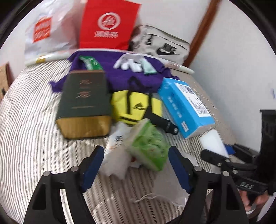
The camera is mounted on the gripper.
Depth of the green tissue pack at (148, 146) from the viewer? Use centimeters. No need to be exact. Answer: approximately 14 cm
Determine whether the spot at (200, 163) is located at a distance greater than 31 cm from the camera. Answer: no
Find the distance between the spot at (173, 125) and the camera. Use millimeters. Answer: approximately 223 mm
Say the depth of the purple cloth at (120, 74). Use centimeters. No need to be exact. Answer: approximately 30 cm
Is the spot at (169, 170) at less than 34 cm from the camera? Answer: yes
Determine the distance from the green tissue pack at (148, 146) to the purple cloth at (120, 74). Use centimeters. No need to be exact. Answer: approximately 24 cm
